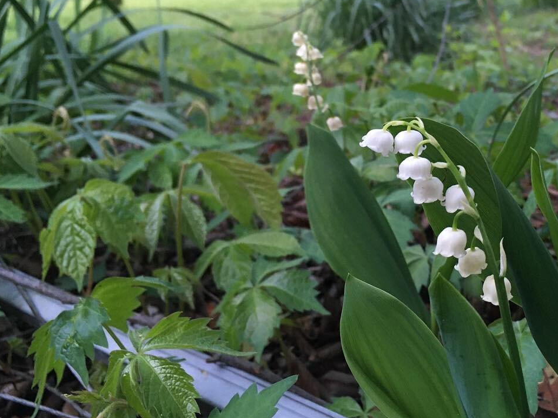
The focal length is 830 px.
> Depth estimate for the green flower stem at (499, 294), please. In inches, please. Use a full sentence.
The green flower stem at (499, 294) is at a depth of 15 in.
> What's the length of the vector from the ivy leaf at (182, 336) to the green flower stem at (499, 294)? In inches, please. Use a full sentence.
The vector from the ivy leaf at (182, 336) to the green flower stem at (499, 294) has a length of 7 in.
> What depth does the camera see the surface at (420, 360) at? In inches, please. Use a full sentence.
Looking through the camera, the surface at (420, 360) is about 16 in away.
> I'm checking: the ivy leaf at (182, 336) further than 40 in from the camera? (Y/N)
N.
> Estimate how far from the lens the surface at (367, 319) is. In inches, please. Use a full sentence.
From where the picture was taken, the surface at (367, 319) is about 15 in away.
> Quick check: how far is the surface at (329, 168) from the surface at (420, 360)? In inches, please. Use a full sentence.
The 3D distance between the surface at (329, 168) and the surface at (420, 360) comes to 5 in.
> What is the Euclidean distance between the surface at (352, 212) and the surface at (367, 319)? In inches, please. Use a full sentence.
Taking depth into account, the surface at (352, 212) and the surface at (367, 319) are 3 in apart.
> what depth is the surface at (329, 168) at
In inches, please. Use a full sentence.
The surface at (329, 168) appears at a camera distance of 19 in.
